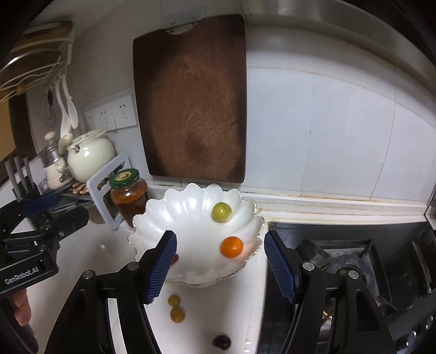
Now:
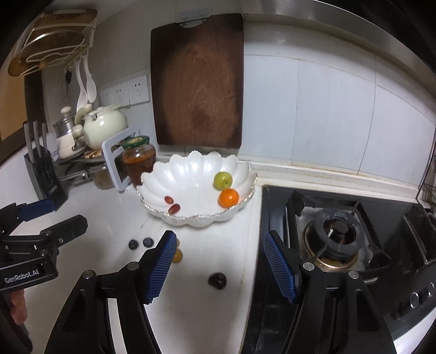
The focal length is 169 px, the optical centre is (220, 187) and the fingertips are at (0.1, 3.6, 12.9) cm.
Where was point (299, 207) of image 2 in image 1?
[309, 255]
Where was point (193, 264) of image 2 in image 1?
[196, 323]
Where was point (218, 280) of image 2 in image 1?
[222, 343]
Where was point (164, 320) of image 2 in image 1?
out of view
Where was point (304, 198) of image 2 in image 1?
[316, 247]
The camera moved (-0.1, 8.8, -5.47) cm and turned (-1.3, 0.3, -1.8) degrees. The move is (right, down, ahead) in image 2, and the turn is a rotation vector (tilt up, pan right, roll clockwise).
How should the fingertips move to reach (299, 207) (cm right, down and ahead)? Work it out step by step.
In image 1: (309, 255)
Lens distortion: too large to triangulate
Estimated depth ≈ 32.6 cm
Right of the camera ≈ 16.6 cm
Down from the camera ≈ 4.4 cm
From the fingertips = (right, down, depth) − fingertips = (16.6, 4.4, 32.6) − (0.1, 3.6, 12.9) = (16.5, 0.8, 19.7) cm
Would closing now pinch that exact spot? no
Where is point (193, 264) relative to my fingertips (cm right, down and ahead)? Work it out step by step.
In image 1: (196, 323)
Lens distortion: too large to triangulate
Estimated depth ≈ 27.2 cm
Right of the camera ≈ -4.7 cm
Down from the camera ≈ 13.6 cm
From the fingertips = (right, down, depth) − fingertips = (-4.7, 13.6, 27.2) − (0.1, 3.6, 12.9) = (-4.8, 10.0, 14.3) cm
Would closing now pinch that exact spot? no
